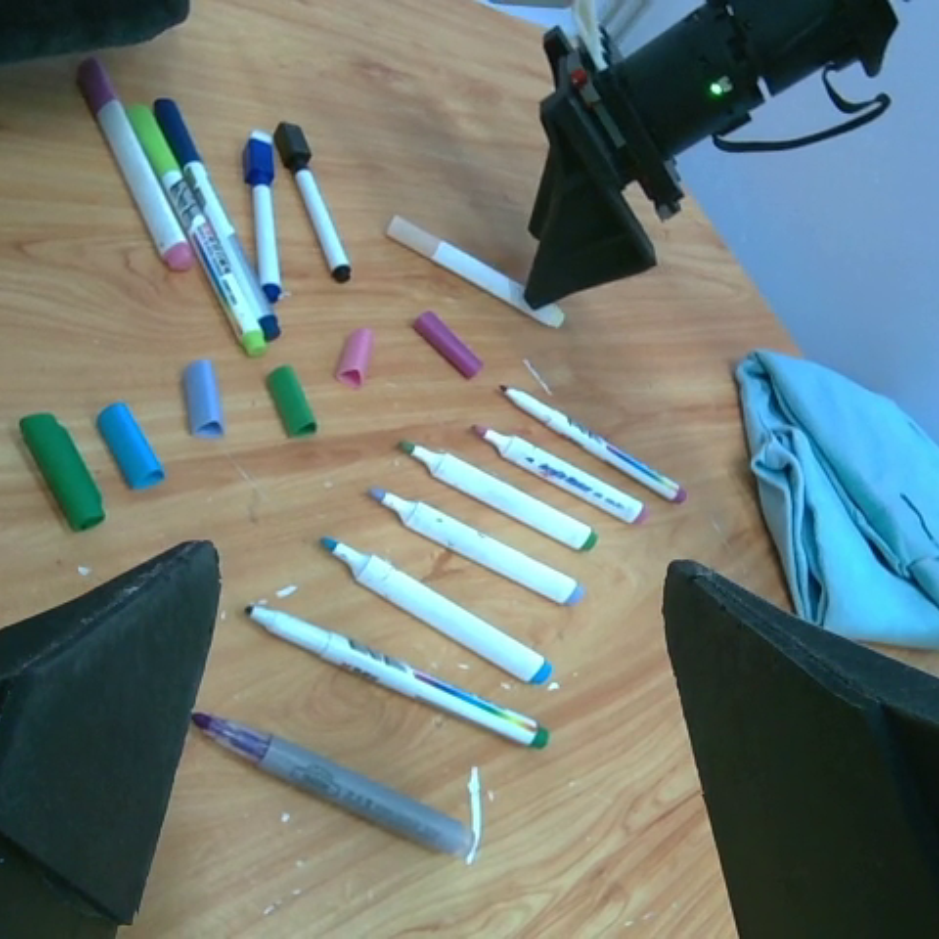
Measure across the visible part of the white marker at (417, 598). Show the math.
Real span ≈ 10.9 cm
Edges: (321, 541), (546, 676)
Span in the image = √((546 - 321)² + (676 - 541)²) = 262 px
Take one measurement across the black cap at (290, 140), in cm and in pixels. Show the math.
Real span ≈ 2.7 cm
Edges: (284, 124), (301, 168)
Span in the image = √((301 - 284)² + (168 - 124)²) = 47 px
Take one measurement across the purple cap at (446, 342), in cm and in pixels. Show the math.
Real span ≈ 4.2 cm
Edges: (419, 315), (476, 372)
Span in the image = √((476 - 419)² + (372 - 315)²) = 81 px
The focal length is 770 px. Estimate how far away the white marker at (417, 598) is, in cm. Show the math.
Depth = focal length · real span / span in the image = 770 · 10.9 / 262 = 32.0 cm
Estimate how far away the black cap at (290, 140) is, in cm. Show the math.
Depth = focal length · real span / span in the image = 770 · 2.7 / 47 = 44.2 cm
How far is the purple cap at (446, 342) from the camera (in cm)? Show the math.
Depth = focal length · real span / span in the image = 770 · 4.2 / 81 = 39.9 cm
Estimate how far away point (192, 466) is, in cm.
28.9
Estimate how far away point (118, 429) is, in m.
0.271
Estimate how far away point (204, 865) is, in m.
0.222
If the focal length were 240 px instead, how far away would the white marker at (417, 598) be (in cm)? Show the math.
Depth = focal length · real span / span in the image = 240 · 10.9 / 262 = 10.0 cm
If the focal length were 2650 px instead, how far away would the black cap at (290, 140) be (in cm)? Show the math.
Depth = focal length · real span / span in the image = 2650 · 2.7 / 47 = 152.2 cm
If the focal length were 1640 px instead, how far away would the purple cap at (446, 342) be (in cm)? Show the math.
Depth = focal length · real span / span in the image = 1640 · 4.2 / 81 = 85.0 cm
